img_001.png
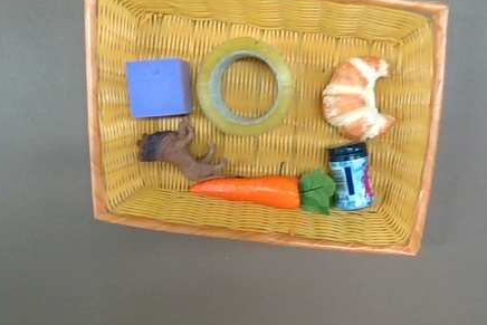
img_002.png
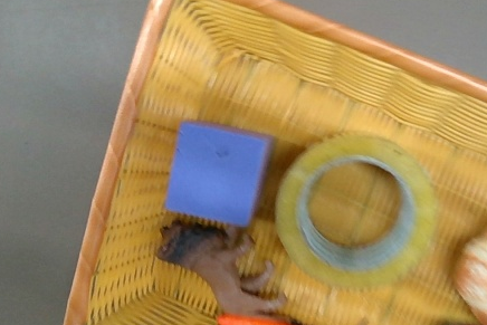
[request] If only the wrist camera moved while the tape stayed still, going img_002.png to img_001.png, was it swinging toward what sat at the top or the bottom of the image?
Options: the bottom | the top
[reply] the bottom
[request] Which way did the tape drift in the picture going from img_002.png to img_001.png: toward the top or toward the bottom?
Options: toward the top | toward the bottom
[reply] toward the top
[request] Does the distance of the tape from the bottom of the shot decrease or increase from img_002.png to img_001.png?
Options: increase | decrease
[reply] increase
